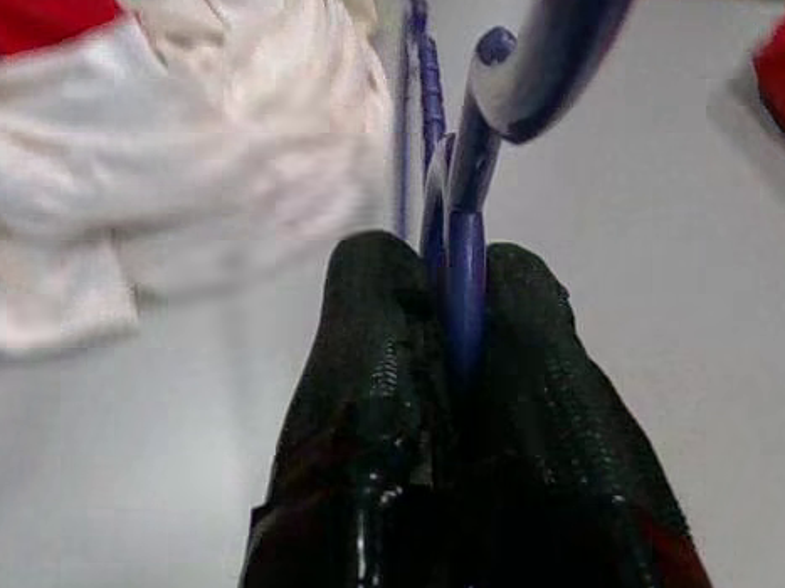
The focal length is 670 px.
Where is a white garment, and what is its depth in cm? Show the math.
Location: (165, 153)
Edges: (44, 49), (160, 294)
Apparent size = √((160 − 44)² + (294 − 49)²) = 271 px
Actual size ≈ 11.0 cm
Distance from the camera = focal length × actual size / apparent size = 670 × 11.0 / 271 = 27.2 cm
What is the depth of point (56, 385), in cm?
21.7
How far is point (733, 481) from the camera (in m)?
0.193
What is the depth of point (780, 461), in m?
0.199
